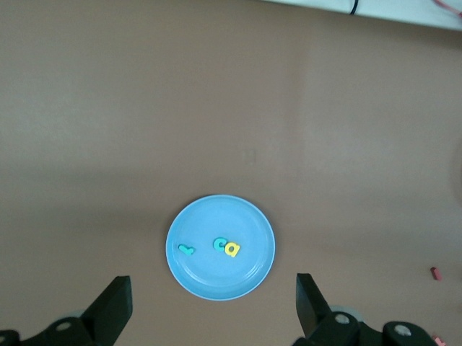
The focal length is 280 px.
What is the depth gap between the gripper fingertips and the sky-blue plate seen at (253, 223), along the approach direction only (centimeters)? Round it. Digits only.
35
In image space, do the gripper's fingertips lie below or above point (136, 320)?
above
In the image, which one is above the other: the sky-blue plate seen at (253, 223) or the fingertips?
the sky-blue plate seen at (253, 223)
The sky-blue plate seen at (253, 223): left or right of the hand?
right
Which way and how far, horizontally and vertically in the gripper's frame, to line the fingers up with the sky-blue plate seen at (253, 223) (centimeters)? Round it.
right by 5, down by 6
